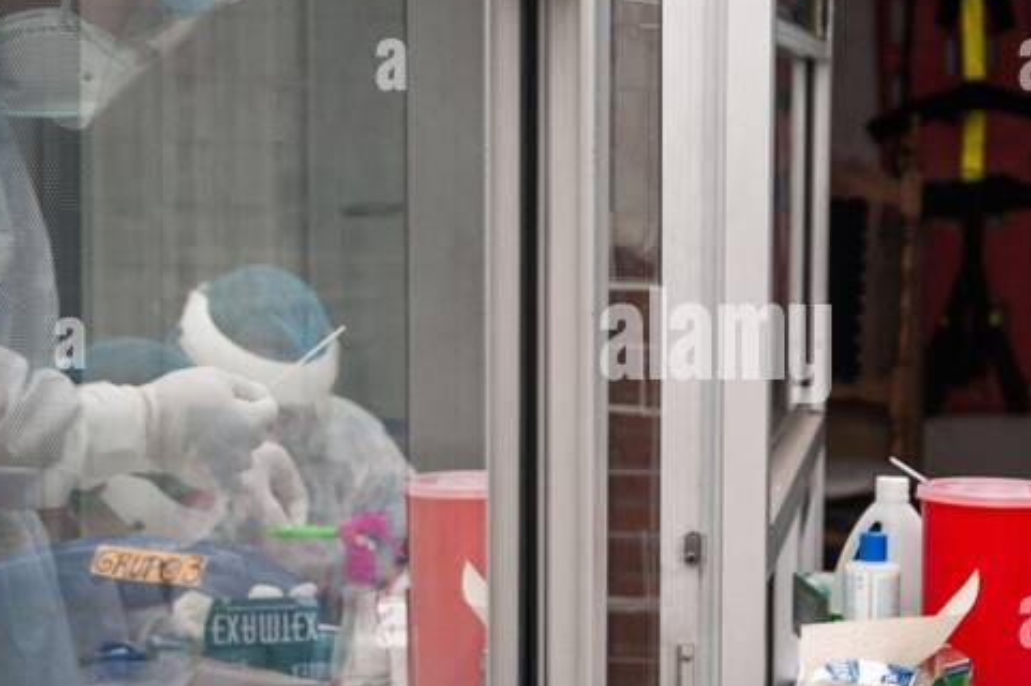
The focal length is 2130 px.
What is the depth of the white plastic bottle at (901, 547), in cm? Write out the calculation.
Edge pixels: (894, 472), (893, 611)
True span ≈ 18.9 cm
Span in the image = √((894 − 893)² + (611 − 472)²) = 139 px
Distance = focal length × true span ÷ span in the image = 2130 × 18.9 ÷ 139 = 289.6 cm
